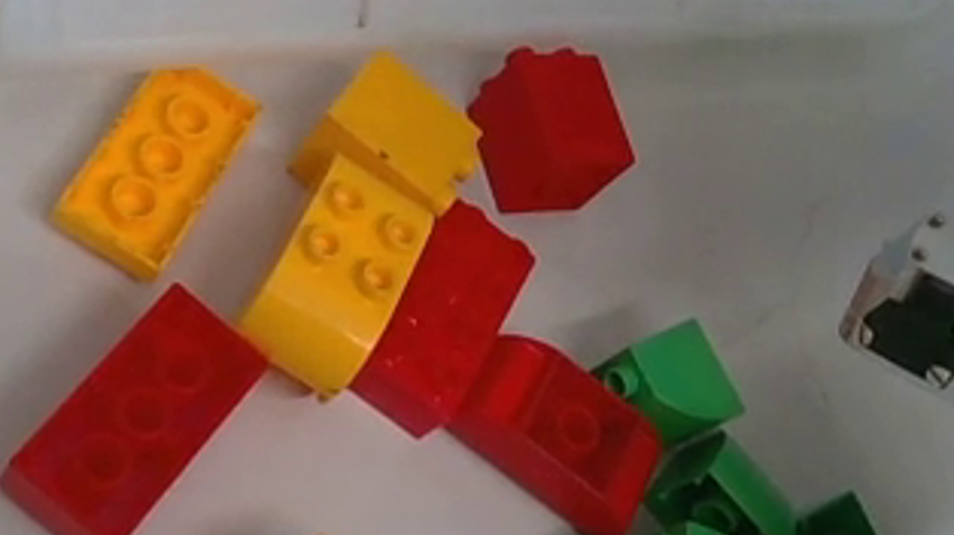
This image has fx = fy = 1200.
Suppose someone exchanges the positions of the yellow brick seen at (326, 299) and the red lego seen at (116, 442); where would the red lego seen at (116, 442) sit relative to the yellow brick seen at (326, 299) in the photo, right or left?
=> right
Cropping away the lower part of the picture bit by bit, which of the red lego seen at (116, 442) or the yellow brick seen at (326, 299) is the last to remain?
=> the yellow brick
Which thirds line would the red lego seen at (116, 442) have to cross the centre of the frame to reach: left or right?
=> right
Would you be wrong to say the yellow brick seen at (326, 299) is in neither the centre nor the left of the picture?
=> yes
